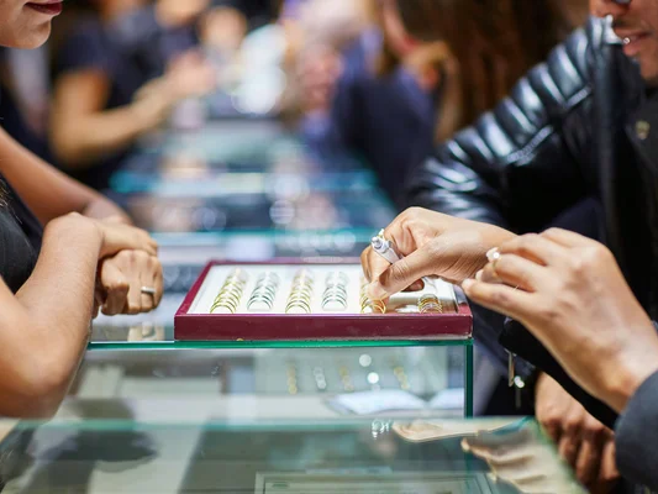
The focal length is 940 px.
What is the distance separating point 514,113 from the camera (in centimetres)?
172

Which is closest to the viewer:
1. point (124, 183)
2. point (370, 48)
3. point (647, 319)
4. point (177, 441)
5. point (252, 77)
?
point (647, 319)

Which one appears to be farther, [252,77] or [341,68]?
[252,77]

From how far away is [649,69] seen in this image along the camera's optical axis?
1369 mm

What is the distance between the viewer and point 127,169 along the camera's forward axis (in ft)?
9.90

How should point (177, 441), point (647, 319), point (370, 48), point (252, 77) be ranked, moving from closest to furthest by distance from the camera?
point (647, 319)
point (177, 441)
point (370, 48)
point (252, 77)

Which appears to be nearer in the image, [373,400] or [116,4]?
[373,400]

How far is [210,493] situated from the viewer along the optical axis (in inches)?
36.6

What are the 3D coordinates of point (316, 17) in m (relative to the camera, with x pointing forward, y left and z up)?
(4.58, 0.06, 1.12)

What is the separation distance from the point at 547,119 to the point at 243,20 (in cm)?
564

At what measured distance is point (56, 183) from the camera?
5.09 ft

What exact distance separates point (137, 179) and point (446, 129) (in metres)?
0.91

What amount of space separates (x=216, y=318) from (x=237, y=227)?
123 cm

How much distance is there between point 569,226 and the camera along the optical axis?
5.61 feet

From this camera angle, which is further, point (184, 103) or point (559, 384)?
point (184, 103)

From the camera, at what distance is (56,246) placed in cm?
104

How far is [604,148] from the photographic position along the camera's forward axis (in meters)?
1.56

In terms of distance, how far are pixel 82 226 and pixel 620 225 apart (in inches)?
35.8

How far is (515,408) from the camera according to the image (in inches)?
48.7

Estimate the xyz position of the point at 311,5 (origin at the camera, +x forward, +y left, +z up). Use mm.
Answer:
(4790, 88, 1234)

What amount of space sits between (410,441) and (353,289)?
19cm

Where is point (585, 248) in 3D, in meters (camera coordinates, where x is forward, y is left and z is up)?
(0.80, -0.22, 0.00)

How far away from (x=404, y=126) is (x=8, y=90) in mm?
1857
